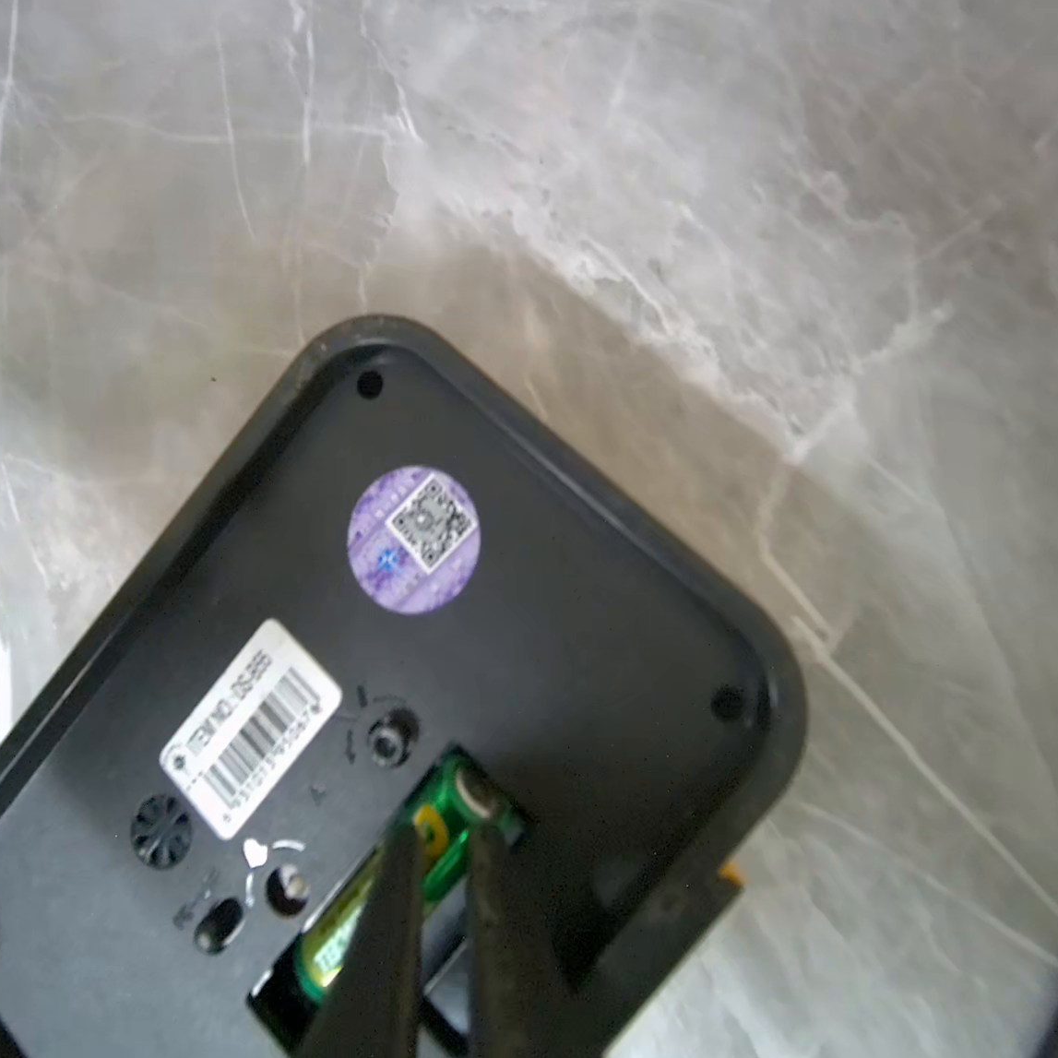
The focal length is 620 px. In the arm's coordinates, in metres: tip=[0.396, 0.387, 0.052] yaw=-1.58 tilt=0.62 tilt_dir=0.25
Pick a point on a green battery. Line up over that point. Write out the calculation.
Green battery: pixel (465, 804)
Where the gripper would land: (446, 853)
Error right in the picture ≈ 0.003 m
Error up in the picture ≈ 0.007 m
Picture right, in the arm's axes = (cos(yaw), sin(yaw)) = (cos(-1.58), sin(-1.58)) = (-0.009, -1.000)
Picture up, in the arm's axes = (-sin(yaw), cos(yaw)) = (1.000, -0.009)
Move = error right × picture right + error up × picture up = 0.003 × (-0.009, -1.000) + 0.007 × (1.000, -0.009) = (0.007, -0.003) m
New position = tip + move = (0.396, 0.387) + (0.007, -0.003) = (0.403, 0.384) m
Length of the move = √(0.007² + (-0.003)²) = 0.008 m
Lined up already (within 0.02 m)? 0.008 < 0.02, so yes
